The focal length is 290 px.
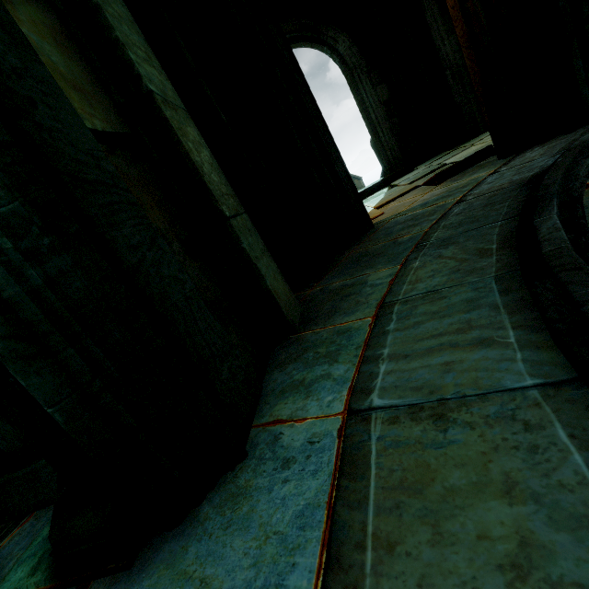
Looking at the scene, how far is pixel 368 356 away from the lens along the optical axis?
140 centimetres

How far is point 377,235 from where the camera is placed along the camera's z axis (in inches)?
137

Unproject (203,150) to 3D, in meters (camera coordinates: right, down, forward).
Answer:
(-0.64, -1.01, 2.06)

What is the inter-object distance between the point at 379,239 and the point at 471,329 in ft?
7.18

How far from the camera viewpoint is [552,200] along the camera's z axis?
67.5 inches

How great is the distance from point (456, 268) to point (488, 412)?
3.57 ft

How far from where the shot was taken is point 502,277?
4.61ft

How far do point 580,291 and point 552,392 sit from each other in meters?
0.41

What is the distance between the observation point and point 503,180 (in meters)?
2.80

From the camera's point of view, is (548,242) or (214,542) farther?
(548,242)

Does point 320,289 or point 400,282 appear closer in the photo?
point 400,282

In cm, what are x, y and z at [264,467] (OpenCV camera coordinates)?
(-11, 65, 111)

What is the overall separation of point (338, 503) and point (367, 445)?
196 mm

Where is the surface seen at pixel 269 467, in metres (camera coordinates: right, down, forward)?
(-0.09, 0.65, 1.10)

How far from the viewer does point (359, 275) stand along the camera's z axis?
2.52 meters

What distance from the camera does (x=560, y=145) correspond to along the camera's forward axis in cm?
285

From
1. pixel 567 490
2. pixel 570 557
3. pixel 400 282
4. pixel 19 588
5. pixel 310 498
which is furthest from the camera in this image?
pixel 400 282

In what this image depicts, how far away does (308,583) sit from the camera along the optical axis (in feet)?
2.31

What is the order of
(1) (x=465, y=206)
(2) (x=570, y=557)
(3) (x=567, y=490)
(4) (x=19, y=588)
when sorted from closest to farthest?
1. (2) (x=570, y=557)
2. (3) (x=567, y=490)
3. (4) (x=19, y=588)
4. (1) (x=465, y=206)

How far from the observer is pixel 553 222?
148 cm

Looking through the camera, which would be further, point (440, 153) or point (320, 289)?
point (440, 153)

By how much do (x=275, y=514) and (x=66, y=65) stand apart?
2.07m

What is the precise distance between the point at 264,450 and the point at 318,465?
0.29 metres
